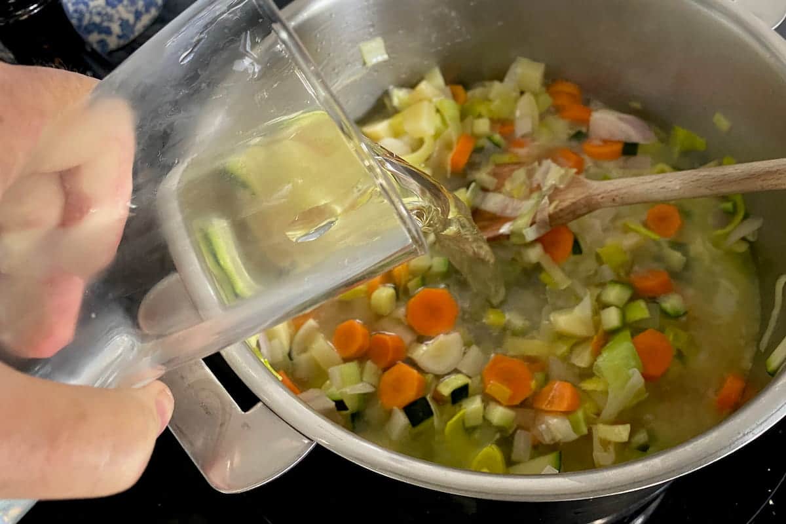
A gripper closing on the sliced carrot at x=507, y=379 needs an opening of about 2 cm.
The overall length of the white onion piece at x=619, y=127 works out to 3 cm.
The actual length of the diced zucchini at x=538, y=464 is close to 2 cm.
